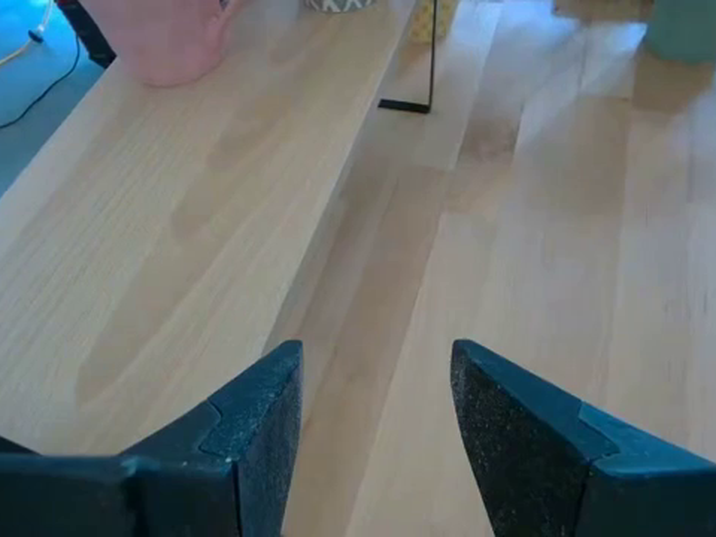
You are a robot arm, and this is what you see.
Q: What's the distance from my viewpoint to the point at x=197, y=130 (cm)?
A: 28.9 centimetres.
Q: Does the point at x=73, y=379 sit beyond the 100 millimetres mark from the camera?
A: Yes.
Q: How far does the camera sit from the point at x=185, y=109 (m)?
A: 0.300 metres.
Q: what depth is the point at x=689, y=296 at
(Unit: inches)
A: 14.3 inches.
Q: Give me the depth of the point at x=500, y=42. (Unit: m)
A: 0.532 metres.
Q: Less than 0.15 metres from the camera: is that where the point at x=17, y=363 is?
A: No.
